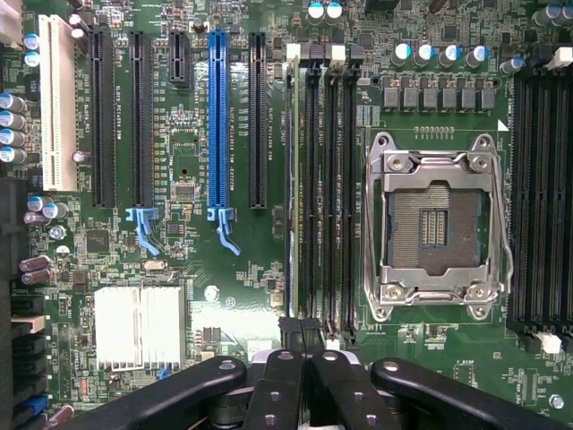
Prompt: Tell me how far into the scene the silver heatsink at pixel (x=139, y=327) sits, measured from the camera. (Unit: cm)
Response: ~18.3 centimeters

Prompt: Camera-to-ram at pixel (x=292, y=188) range in cm?
Response: ~18.8 centimeters

Prompt: Farther one, point (x=99, y=159) or point (x=356, y=409)?
Response: point (x=99, y=159)

Prompt: Estimate how far from the lens the empty processor socket at pixel (x=436, y=226) is. (Unit: cm)
Response: ~19.1 centimeters

Prompt: What is the direct line distance between the ram at pixel (x=292, y=188) and point (x=551, y=50) in cm?
Response: ~14.8 centimeters

